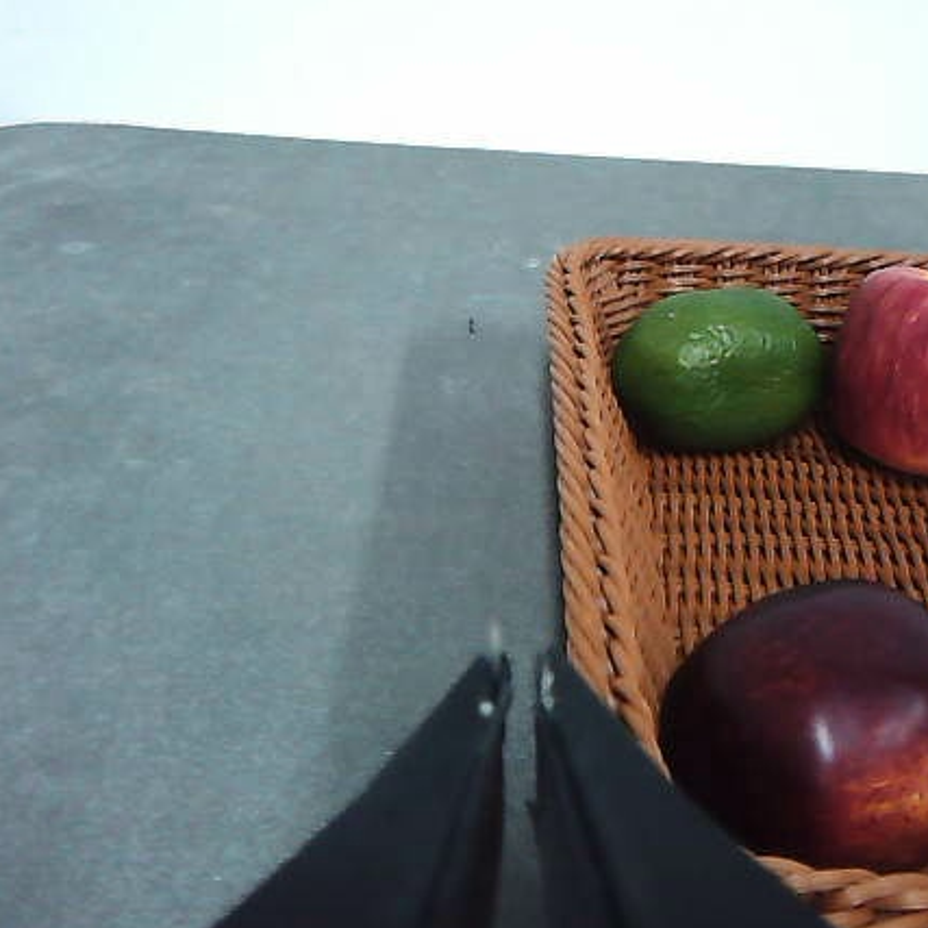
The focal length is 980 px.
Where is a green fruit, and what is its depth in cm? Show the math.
Location: (716, 368)
Opposite edges: (718, 290), (718, 448)
Apparent size = 448 − 290 = 158 px
True size ≈ 5.7 cm
Depth = focal length × true size ÷ apparent size = 980 × 5.7 ÷ 158 = 35.4 cm
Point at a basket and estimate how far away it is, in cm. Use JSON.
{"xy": [672, 537], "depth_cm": 32.4}
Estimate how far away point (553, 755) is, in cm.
10.1
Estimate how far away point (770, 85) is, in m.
0.696
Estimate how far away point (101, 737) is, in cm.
25.6
